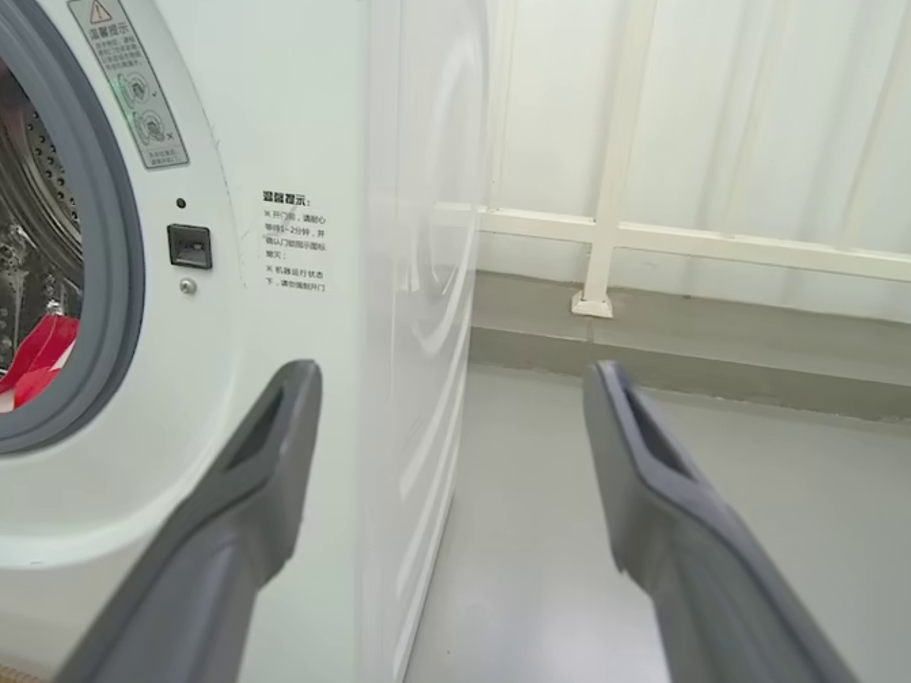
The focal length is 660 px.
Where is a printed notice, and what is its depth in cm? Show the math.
Pixel: (296, 227)
Edge pixels: (295, 193), (295, 292)
Size in pixels = 292 − 193 = 99 px
Actual size ≈ 4.8 cm
Distance from the camera = focal length × actual size ÷ size in pixels = 660 × 4.8 ÷ 99 = 32.0 cm
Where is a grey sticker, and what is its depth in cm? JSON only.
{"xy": [97, 10], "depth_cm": 30.5}
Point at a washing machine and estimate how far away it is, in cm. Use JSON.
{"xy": [30, 44], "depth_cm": 31.6}
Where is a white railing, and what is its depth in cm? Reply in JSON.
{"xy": [598, 230], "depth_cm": 125.7}
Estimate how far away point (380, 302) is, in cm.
34.4
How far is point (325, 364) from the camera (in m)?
0.335
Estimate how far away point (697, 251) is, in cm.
124.3
